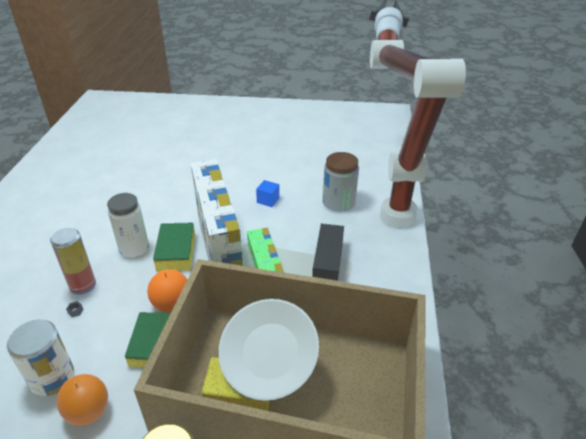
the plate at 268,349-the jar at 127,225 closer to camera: the plate
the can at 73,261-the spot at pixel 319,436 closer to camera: the spot at pixel 319,436
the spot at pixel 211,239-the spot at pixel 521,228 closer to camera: the spot at pixel 211,239
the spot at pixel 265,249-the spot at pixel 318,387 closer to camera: the spot at pixel 318,387
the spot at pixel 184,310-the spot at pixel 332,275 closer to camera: the spot at pixel 184,310
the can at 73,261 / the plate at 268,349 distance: 15.7 inches
